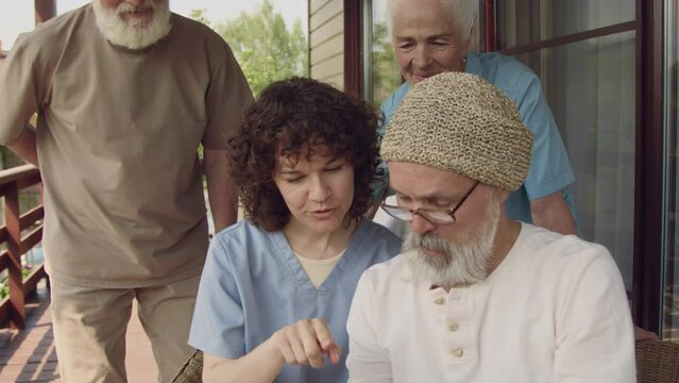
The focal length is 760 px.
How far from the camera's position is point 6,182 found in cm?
468

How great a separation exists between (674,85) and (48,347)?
3.79m

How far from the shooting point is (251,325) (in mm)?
1675

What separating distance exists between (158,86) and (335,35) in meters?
4.85

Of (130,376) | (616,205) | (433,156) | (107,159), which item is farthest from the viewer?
(130,376)

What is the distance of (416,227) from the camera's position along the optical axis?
137 centimetres

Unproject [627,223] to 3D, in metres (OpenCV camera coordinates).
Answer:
(1.00, 0.11, 2.67)

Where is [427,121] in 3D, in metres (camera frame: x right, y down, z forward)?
(0.15, -0.12, 1.30)

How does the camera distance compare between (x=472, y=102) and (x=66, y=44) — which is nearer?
(x=472, y=102)

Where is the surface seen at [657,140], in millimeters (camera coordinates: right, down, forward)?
(1010, -161, 2432)

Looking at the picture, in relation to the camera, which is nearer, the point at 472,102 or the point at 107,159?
the point at 472,102

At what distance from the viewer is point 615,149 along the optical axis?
2717 mm

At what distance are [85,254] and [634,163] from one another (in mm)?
1816

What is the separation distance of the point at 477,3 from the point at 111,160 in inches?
46.0

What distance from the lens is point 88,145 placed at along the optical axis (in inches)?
91.3

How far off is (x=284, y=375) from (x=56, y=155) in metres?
1.17

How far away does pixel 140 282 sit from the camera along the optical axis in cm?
243

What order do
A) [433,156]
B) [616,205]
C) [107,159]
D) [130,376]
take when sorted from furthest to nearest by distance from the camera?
[130,376], [616,205], [107,159], [433,156]

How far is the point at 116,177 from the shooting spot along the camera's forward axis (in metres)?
2.32

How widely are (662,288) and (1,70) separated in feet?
7.23

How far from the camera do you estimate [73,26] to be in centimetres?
235

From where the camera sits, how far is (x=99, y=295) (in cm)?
243

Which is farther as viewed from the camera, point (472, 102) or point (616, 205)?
point (616, 205)
